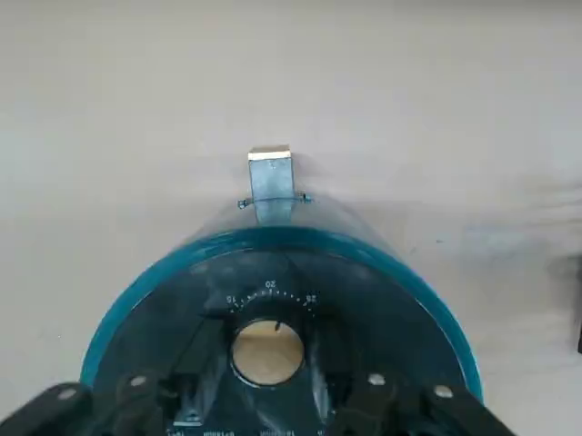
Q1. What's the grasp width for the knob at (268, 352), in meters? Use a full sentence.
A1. For the knob at (268, 352), the width is 0.031 meters.

